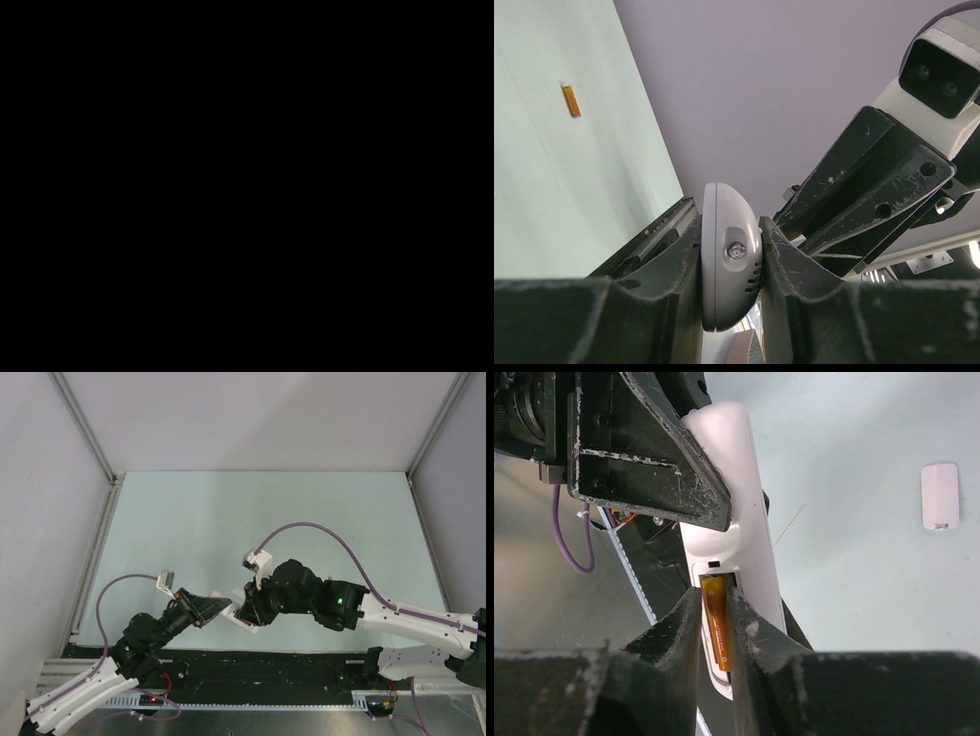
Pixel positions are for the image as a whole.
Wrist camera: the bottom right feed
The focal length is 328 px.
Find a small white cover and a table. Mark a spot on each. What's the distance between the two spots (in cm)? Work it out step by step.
Small white cover: pixel (940, 496), depth ~ 29.0 cm
Table: pixel (860, 585), depth ~ 31.6 cm
Gap in the image plane ~ 10.2 cm
Depth gap = 31.6 - 29.0 = 2.6 cm
Total distance = sqrt(gap in the image plane**2 + depth gap**2) = sqrt(10.2**2 + 2.6**2) = 10.5 cm
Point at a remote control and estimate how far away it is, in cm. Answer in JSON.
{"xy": [734, 448], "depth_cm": 13.6}
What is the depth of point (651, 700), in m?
0.048
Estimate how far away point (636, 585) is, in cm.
43.0
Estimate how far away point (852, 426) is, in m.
0.332
